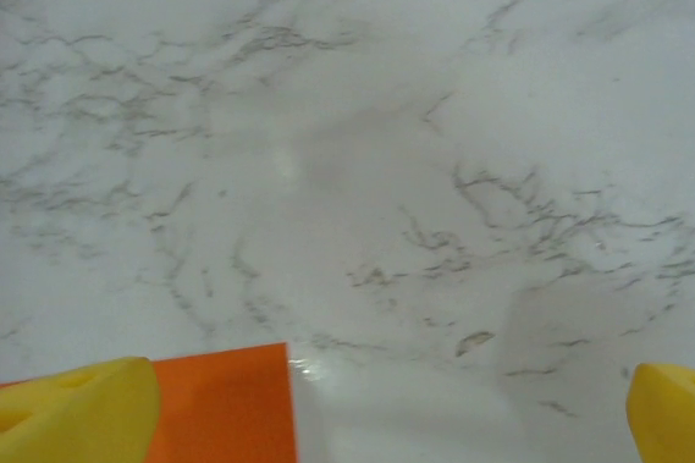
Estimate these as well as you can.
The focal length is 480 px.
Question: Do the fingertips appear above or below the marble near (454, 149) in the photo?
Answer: below

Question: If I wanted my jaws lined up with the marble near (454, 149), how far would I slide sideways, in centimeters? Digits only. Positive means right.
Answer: +2.3

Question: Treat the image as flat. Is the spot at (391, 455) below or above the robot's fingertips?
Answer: below

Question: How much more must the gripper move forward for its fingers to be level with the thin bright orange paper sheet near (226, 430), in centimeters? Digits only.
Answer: 6.7

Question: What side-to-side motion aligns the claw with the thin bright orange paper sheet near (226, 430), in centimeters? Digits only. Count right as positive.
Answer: -6.8

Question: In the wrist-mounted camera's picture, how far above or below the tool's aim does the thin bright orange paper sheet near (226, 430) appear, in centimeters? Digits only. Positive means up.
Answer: -9.4

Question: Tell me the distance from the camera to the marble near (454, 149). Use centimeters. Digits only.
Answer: 18.4

